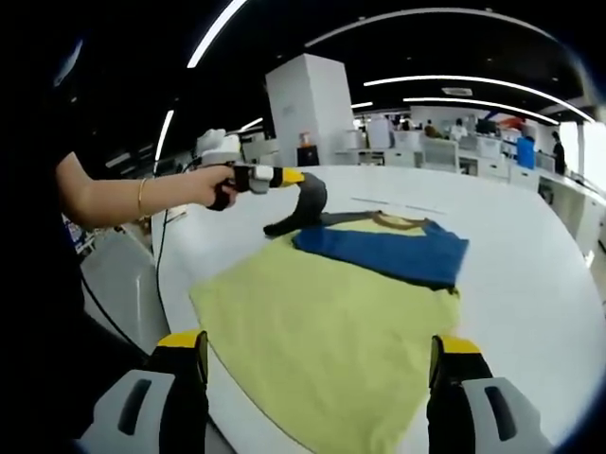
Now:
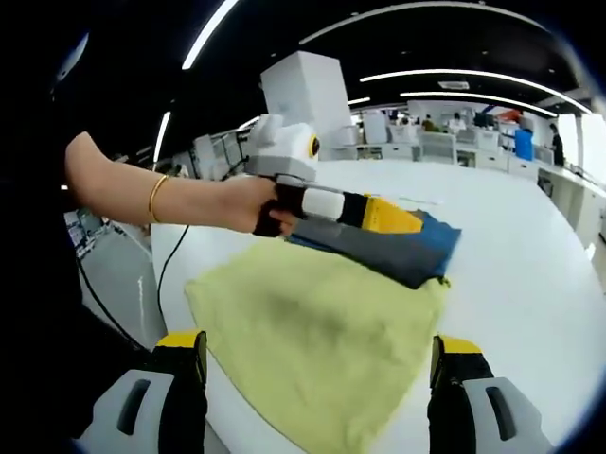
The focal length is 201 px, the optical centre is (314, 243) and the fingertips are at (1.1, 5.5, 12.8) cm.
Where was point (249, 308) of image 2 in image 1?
[257, 313]
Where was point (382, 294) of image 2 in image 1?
[393, 303]
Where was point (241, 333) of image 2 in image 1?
[249, 337]
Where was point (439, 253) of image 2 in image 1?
[447, 264]
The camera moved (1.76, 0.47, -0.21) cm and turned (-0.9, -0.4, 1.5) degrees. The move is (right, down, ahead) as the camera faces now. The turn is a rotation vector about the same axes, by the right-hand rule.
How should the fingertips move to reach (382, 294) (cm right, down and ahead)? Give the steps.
Same point in image 1: (393, 303)
Lens distortion: too large to triangulate
Depth ≈ 22.3 cm
Right of the camera ≈ 7.9 cm
Down from the camera ≈ 6.1 cm
Offset = (right, down, depth) - fingertips = (7.9, 6.1, 22.3) - (1.1, 5.5, 12.8) = (6.8, 0.6, 9.5) cm
If I closed now, would that point be between the fingertips? no
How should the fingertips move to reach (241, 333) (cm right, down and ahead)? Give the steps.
Same point in image 1: (249, 337)
Lens distortion: too large to triangulate
Depth ≈ 20.7 cm
Right of the camera ≈ -8.5 cm
Down from the camera ≈ 10.5 cm
Offset = (right, down, depth) - fingertips = (-8.5, 10.5, 20.7) - (1.1, 5.5, 12.8) = (-9.6, 5.0, 7.9) cm
If I closed now, would that point be between the fingertips? no
